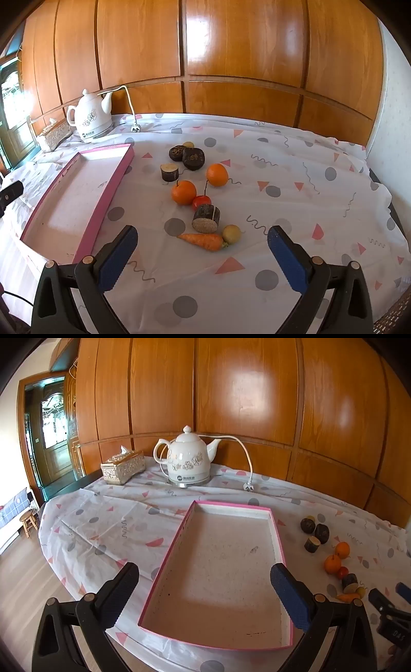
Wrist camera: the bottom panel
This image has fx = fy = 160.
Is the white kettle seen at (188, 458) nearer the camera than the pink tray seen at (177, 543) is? No
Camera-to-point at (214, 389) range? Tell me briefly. 43.6 centimetres or so.
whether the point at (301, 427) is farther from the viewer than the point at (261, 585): Yes
